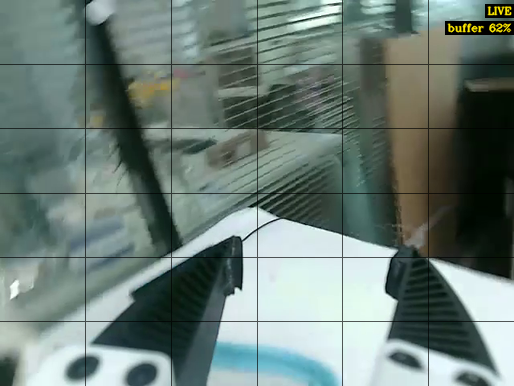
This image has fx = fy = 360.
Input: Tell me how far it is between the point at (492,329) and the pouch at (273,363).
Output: ~251 millimeters.
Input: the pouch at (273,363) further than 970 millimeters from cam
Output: No.
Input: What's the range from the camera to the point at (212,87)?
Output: ~817 millimeters.
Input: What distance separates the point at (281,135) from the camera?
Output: ~977 millimeters.
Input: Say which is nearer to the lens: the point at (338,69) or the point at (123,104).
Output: The point at (123,104).
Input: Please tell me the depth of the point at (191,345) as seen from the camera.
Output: ~84 millimeters.
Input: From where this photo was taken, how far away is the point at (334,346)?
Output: ~433 millimeters.
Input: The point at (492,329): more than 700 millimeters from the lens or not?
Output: No.
